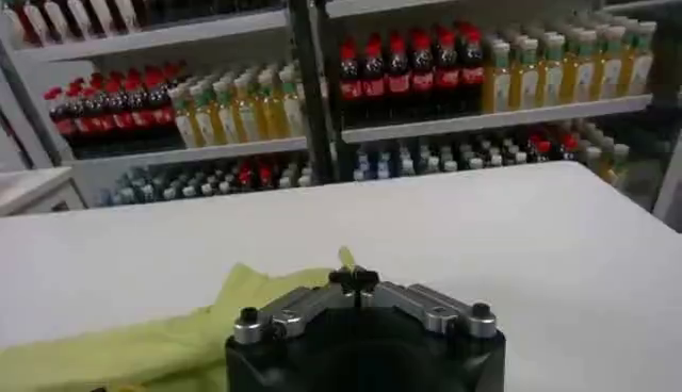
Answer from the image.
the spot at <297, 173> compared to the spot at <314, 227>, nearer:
spot at <314, 227>
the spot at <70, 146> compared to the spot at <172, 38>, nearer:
spot at <172, 38>
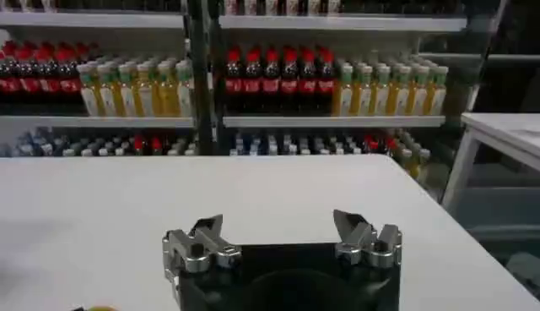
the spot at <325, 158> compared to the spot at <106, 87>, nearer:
spot at <325, 158>
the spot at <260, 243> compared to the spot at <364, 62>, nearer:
spot at <260, 243>
